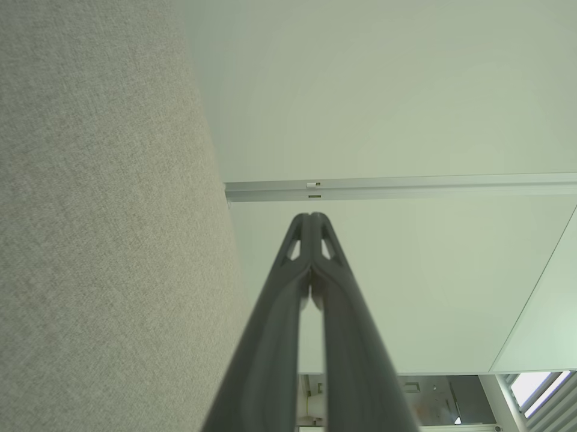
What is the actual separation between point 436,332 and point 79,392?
1081 mm

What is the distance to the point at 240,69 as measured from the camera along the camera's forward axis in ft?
1.980

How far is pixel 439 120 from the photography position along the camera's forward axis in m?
0.576

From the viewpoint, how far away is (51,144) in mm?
154

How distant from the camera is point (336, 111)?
23.92 inches

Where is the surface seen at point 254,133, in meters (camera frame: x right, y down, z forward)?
(-0.077, -0.192, 0.679)

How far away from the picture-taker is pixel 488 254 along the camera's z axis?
772mm

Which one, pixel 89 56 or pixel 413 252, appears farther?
pixel 413 252

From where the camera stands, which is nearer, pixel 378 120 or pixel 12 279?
pixel 12 279

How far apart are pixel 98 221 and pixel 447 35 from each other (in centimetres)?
58.8

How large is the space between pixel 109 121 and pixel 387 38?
0.501 metres

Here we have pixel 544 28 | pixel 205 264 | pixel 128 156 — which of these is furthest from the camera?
pixel 544 28

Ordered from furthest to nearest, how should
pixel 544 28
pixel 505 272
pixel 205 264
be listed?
pixel 505 272, pixel 544 28, pixel 205 264

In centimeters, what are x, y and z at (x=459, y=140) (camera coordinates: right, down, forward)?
(36.1, -16.0, 59.4)

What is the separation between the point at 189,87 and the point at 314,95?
1.126 ft

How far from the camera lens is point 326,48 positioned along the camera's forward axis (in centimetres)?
54.0

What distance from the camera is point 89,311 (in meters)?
0.177

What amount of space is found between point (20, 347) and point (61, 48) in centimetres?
15.6

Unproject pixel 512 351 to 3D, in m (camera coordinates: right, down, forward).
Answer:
(0.810, 0.493, 1.009)

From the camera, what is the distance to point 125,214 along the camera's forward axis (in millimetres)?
210

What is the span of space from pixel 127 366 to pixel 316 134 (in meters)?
0.554

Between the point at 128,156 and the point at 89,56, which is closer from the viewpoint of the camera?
the point at 89,56

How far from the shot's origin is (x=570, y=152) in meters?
0.565
